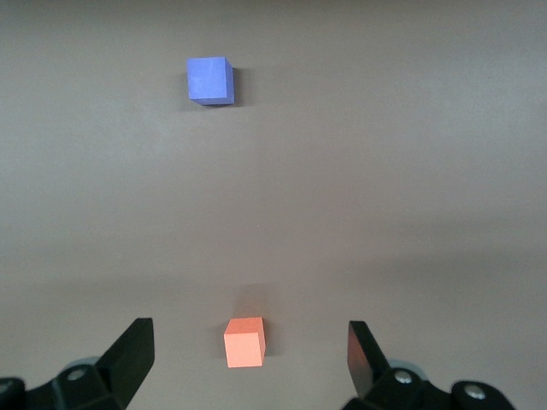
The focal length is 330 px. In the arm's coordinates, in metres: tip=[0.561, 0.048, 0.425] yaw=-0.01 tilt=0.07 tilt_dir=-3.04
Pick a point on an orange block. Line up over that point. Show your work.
Orange block: pixel (244, 335)
Where the gripper would land: (285, 209)
Offset right in the picture ≈ -0.071 m
Offset up in the picture ≈ -0.210 m
Picture right, in the arm's axes = (cos(yaw), sin(yaw)) = (cos(-0.01), sin(-0.01)) = (1.000, -0.010)
Picture up, in the arm's axes = (-sin(yaw), cos(yaw)) = (0.010, 1.000)
Move = offset right × picture right + offset up × picture up = -0.071 × (1.000, -0.010) + (-0.210) × (0.010, 1.000) = (-0.073, -0.209) m
Goal = tip + move = (0.561, 0.048) + (-0.073, -0.209) = (0.488, -0.161) m
Distance to move = √((-0.073)² + (-0.209)²) = 0.221 m
Lined up before the move (within 0.02 m)? 0.221 ≥ 0.02, so no
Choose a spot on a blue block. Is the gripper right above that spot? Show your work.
Blue block: pixel (209, 73)
Where the gripper would land: (285, 209)
Offset right in the picture ≈ -0.108 m
Offset up in the picture ≈ 0.220 m
Picture right, in the arm's axes = (cos(yaw), sin(yaw)) = (cos(-0.01), sin(-0.01)) = (1.000, -0.010)
Picture up, in the arm's axes = (-sin(yaw), cos(yaw)) = (0.010, 1.000)
Move = offset right × picture right + offset up × picture up = -0.108 × (1.000, -0.010) + 0.220 × (0.010, 1.000) = (-0.106, 0.221) m
Goal = tip + move = (0.561, 0.048) + (-0.106, 0.221) = (0.455, 0.269) m
Distance to move = √((-0.106)² + 0.221²) = 0.245 m
Lined up (within 0.02 m)? 0.245 ≥ 0.02, so no
